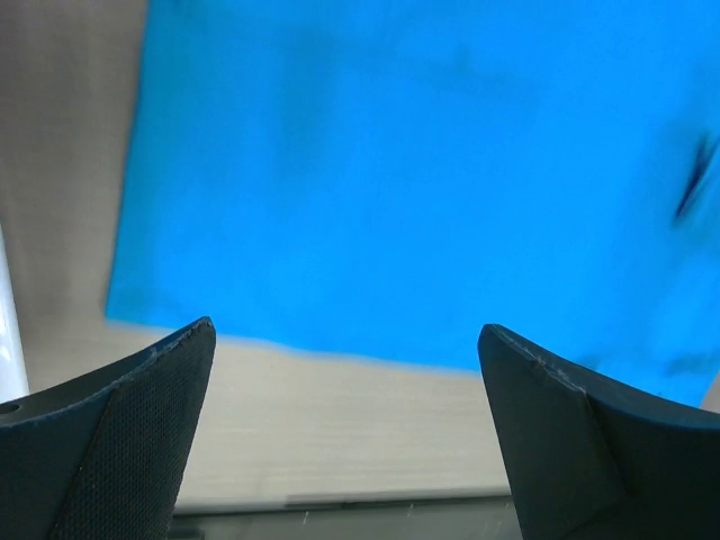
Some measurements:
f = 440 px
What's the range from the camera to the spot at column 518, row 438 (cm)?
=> 11.4
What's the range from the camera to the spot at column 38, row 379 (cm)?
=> 27.5
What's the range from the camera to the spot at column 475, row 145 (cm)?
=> 30.3
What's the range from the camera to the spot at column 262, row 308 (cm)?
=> 30.3
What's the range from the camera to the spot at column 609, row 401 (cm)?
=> 7.9
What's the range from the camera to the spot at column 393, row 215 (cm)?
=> 30.5
